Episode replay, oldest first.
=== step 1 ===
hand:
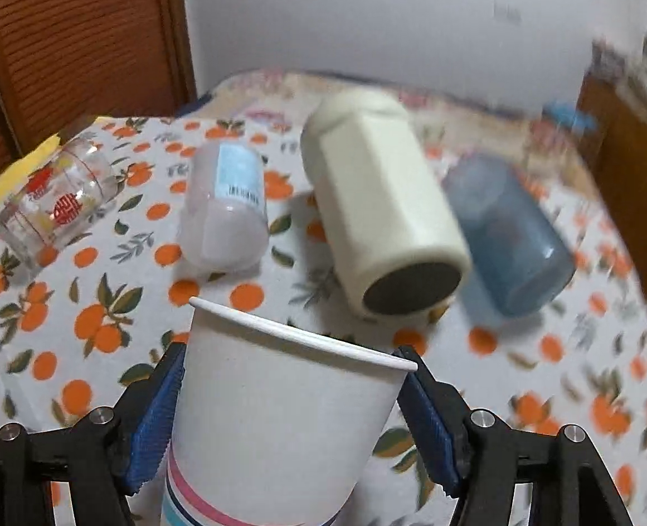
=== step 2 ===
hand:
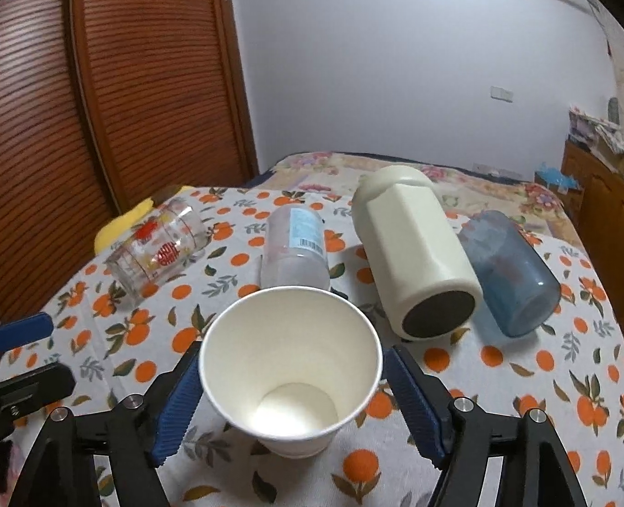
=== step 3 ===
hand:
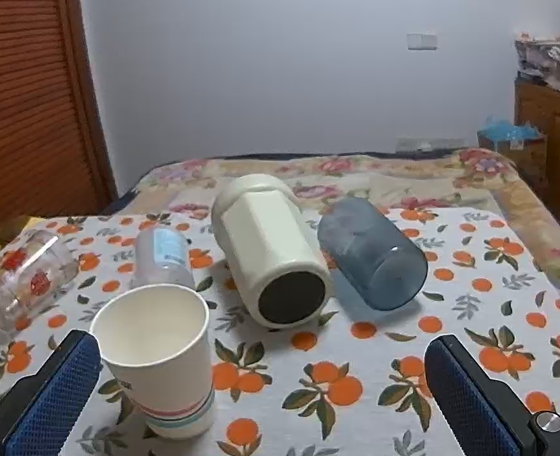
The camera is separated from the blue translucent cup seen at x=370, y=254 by 31.4 centimeters.
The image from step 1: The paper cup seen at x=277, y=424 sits 8.0 centimeters from the camera.
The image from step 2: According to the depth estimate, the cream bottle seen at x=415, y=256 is 17.3 centimeters from the camera.
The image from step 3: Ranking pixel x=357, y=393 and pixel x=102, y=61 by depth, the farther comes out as pixel x=102, y=61.
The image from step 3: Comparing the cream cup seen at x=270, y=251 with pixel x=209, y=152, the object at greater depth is pixel x=209, y=152.
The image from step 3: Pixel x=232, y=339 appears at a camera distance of 31.1 centimeters.
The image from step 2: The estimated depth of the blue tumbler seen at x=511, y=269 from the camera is 17.7 centimeters.
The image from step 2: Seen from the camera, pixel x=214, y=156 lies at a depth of 110.4 centimeters.
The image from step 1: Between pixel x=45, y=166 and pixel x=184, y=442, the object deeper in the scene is pixel x=45, y=166.
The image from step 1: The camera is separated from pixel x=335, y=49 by 177.3 centimeters.
